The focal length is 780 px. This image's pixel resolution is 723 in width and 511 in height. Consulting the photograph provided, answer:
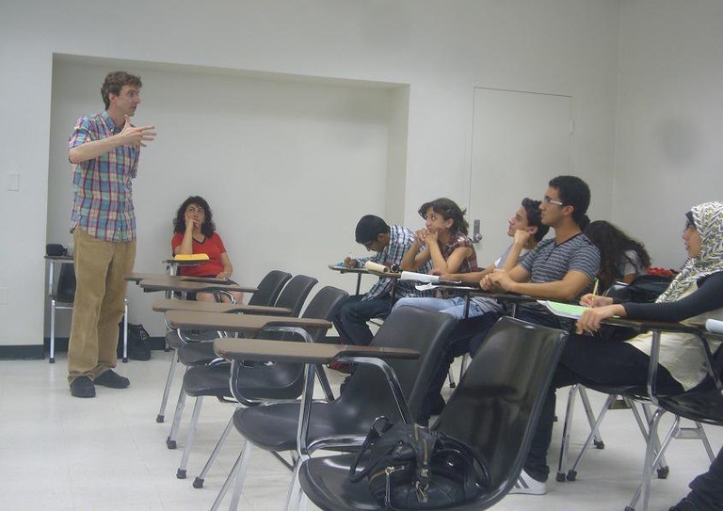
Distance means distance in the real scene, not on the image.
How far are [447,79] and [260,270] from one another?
219 centimetres

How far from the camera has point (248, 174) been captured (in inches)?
249

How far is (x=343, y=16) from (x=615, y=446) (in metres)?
3.90

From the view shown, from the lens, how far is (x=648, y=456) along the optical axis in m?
2.67

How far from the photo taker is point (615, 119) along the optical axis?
682 centimetres

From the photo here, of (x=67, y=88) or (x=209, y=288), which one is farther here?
(x=67, y=88)

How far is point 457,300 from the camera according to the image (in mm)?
4152

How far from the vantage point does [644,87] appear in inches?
253

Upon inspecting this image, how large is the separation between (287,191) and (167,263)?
115cm

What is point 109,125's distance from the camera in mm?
4375

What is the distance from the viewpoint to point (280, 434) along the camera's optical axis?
208 cm

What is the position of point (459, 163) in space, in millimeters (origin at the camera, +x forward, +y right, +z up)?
(6434, 813, 762)

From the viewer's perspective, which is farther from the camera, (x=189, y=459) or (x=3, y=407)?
(x=3, y=407)

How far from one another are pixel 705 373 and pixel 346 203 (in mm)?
4106

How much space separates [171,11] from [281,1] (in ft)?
2.75

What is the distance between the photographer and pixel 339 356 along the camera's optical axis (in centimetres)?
191

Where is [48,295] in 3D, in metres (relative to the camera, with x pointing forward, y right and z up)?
(5.74, -2.31, -0.29)

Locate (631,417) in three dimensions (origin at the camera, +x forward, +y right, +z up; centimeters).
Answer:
(441, 153, -92)

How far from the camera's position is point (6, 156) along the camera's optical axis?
543 centimetres

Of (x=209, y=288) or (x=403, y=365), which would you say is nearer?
(x=403, y=365)

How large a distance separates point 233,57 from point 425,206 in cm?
217

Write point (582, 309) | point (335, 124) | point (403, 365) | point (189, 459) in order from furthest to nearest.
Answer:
point (335, 124)
point (189, 459)
point (582, 309)
point (403, 365)

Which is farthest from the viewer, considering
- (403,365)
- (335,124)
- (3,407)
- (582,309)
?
(335,124)
